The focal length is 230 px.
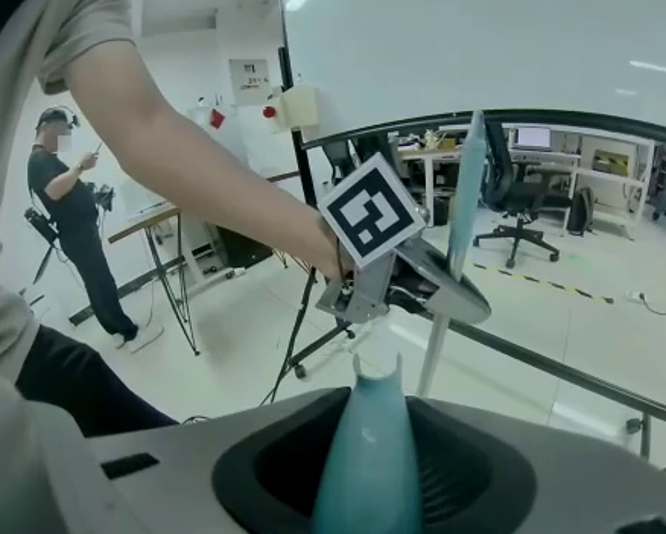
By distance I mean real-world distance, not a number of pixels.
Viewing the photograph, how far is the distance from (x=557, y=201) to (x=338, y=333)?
4.899 feet

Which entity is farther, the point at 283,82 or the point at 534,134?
the point at 534,134

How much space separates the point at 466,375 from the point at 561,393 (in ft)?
1.231

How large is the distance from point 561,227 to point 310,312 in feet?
7.948

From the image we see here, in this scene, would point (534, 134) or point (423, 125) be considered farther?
point (534, 134)

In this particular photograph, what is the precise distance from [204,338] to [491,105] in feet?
5.219

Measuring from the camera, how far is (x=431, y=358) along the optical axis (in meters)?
0.243

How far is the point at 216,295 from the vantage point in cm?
176.1

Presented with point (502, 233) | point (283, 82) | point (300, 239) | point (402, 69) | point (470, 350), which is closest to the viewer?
point (300, 239)

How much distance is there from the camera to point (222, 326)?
1.371 m

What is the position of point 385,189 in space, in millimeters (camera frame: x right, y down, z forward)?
(37, -58, 162)

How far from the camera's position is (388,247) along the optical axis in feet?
0.562

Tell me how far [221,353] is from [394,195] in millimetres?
1288

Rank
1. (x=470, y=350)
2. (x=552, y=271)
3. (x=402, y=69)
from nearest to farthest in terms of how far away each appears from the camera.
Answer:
(x=402, y=69), (x=470, y=350), (x=552, y=271)

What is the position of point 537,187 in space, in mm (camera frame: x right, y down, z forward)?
(1240, -527, 1048)

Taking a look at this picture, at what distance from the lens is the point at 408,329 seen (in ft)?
3.307

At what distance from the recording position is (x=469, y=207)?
0.173 meters

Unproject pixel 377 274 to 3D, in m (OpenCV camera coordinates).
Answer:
(0.037, 0.006, 0.189)

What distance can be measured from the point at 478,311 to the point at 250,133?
304.1cm

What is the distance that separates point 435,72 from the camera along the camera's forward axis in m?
0.286

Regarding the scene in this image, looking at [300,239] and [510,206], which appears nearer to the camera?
[300,239]

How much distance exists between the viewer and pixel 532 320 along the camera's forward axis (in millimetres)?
813

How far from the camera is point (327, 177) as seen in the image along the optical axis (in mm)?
3304
